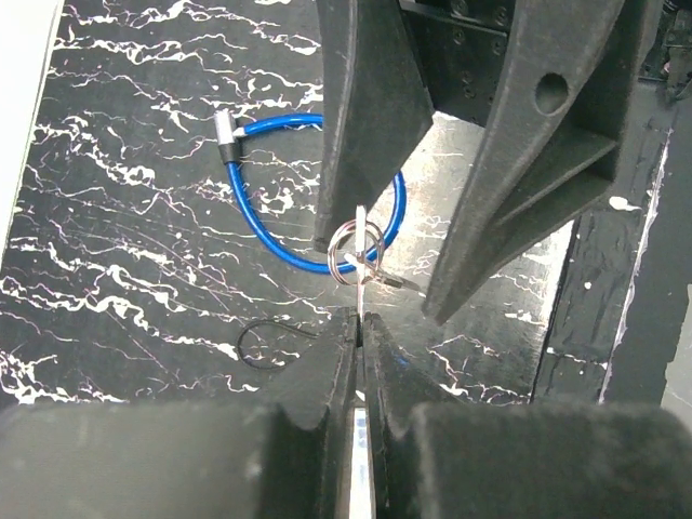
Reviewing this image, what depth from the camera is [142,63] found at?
2.016 feet

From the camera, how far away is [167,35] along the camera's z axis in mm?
607

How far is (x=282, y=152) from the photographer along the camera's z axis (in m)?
0.561

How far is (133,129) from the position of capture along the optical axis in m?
0.613

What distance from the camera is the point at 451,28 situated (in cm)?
15.2

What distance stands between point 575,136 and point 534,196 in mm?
24

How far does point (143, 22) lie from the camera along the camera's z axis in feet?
2.025

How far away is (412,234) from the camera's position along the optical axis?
0.518 metres

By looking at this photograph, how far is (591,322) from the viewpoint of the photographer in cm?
46.9

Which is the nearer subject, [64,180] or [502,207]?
[502,207]

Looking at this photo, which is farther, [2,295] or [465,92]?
[2,295]

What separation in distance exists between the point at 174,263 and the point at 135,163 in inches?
5.55

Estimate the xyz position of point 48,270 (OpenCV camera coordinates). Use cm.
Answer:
(-39.6, 1.5, 63.6)

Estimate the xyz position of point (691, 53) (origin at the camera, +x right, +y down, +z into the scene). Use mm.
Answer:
(347, -207, 450)

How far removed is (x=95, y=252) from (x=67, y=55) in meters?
0.272

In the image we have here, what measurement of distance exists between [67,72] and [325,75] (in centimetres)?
63.8

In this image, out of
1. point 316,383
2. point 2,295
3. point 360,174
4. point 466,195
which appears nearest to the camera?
point 316,383
